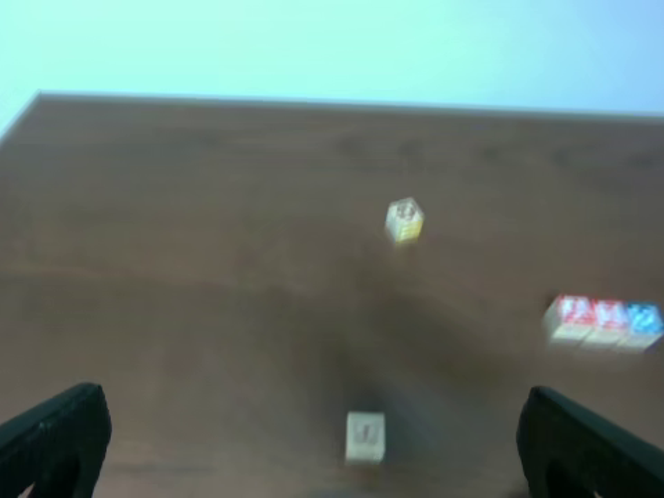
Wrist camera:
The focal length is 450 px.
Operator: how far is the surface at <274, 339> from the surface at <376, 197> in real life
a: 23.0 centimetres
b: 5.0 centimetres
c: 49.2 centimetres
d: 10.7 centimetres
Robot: a
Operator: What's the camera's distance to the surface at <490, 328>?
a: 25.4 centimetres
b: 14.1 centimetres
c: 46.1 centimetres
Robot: c
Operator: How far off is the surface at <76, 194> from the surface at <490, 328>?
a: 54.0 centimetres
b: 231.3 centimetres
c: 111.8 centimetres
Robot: a
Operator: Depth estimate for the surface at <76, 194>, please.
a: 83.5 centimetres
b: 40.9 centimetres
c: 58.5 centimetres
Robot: c
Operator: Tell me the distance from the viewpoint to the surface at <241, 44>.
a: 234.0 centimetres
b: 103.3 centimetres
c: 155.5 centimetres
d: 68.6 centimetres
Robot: d
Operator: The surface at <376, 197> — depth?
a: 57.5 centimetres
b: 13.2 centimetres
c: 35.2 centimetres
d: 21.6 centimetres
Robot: a
